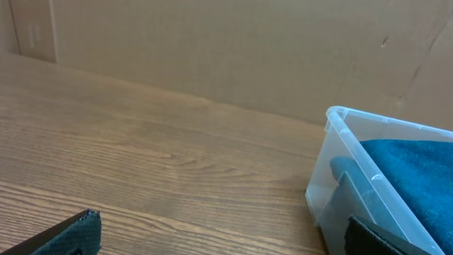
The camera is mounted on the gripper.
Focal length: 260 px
Q: Is the container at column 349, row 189 further left than the gripper is? Reply YES or NO.
A: NO
Q: What distance is the blue cloth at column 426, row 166 from the robot's fingertips, in centimetres? Just the number.
A: 27.3
Q: Distance from the jaw tips to the container along the approach axis, in centimetres? Just the number.
A: 13.9
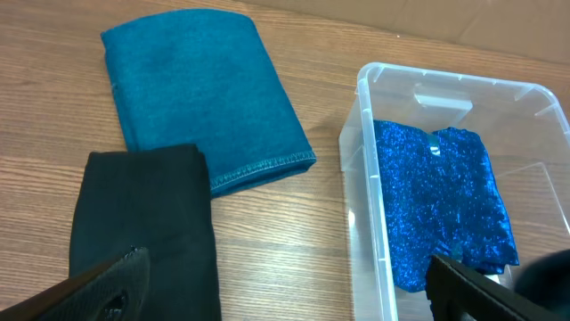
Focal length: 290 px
Q: Is the container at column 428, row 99 further left than the gripper is? Reply YES or NO.
A: NO
Q: What distance is the black garment at column 143, row 201 from the robot's fingertips, in centimetres? Just the number.
A: 25.9
Q: Distance from the jaw tips to the blue cloth at column 199, row 93 along the approach axis, in centimetres? Just the number.
A: 32.2
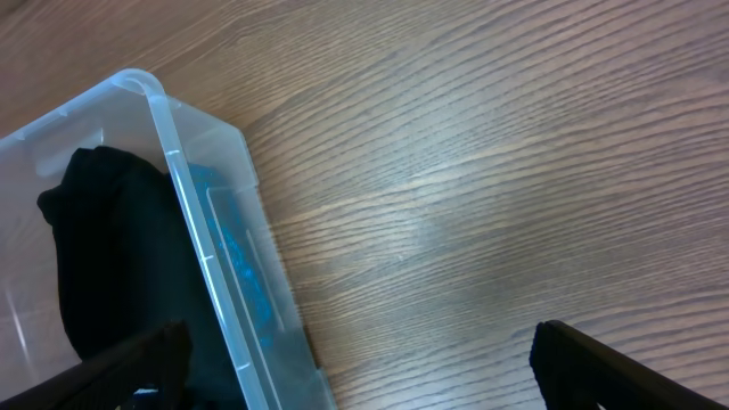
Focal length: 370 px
Q: Is the container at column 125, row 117 further left than the gripper is? Reply YES or NO.
A: YES
Q: Distance from the jaw tips to the container along the approach axis, in centimetres? Just the number.
A: 24.7
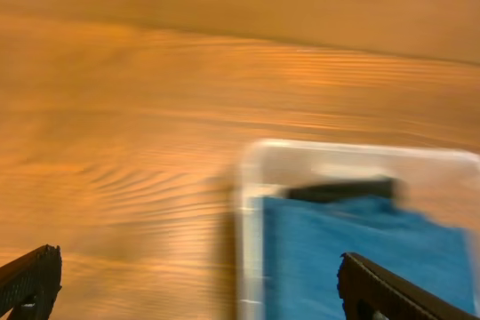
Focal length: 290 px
Q: Is the container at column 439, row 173 further left than the gripper is? Reply YES or NO.
A: NO
Q: Distance from the jaw tips to the blue cloth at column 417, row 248 along the approach axis, in centimetres? Just the number.
A: 15.6
